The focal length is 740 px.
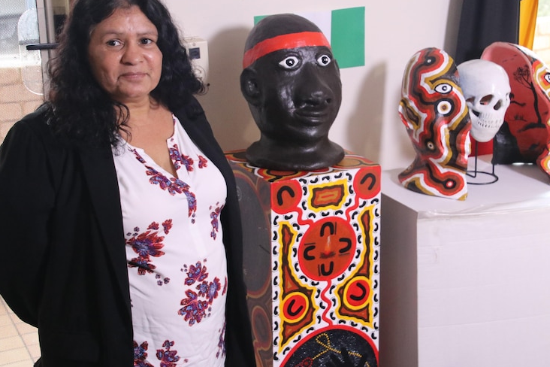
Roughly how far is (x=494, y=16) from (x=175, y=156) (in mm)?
1289

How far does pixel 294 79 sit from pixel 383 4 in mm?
649

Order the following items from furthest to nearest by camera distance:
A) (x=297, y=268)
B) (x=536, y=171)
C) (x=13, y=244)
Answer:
(x=536, y=171) > (x=297, y=268) > (x=13, y=244)

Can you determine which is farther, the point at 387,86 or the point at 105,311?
the point at 387,86

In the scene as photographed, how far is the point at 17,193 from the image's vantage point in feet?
4.26

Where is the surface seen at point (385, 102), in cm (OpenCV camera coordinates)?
(35, -25, 234)

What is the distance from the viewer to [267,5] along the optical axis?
2088 millimetres

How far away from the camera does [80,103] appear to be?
4.52 ft

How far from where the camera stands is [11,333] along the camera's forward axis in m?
2.13

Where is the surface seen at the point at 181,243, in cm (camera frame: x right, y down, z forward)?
(-18, 11, 141)

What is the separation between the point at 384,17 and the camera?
89.2 inches

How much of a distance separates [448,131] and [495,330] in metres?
0.54

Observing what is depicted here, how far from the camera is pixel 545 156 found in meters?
2.14

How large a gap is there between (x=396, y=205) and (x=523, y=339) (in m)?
0.50

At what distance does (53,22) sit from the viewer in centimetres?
202

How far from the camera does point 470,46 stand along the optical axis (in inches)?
91.9

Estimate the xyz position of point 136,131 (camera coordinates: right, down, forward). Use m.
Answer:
(-0.27, -0.10, 1.46)

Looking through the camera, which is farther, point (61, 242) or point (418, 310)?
point (418, 310)

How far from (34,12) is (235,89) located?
584 millimetres

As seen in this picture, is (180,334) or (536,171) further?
(536,171)

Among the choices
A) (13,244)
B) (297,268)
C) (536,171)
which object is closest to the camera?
(13,244)

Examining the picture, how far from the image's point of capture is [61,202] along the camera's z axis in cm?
134

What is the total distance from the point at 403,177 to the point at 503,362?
0.56m
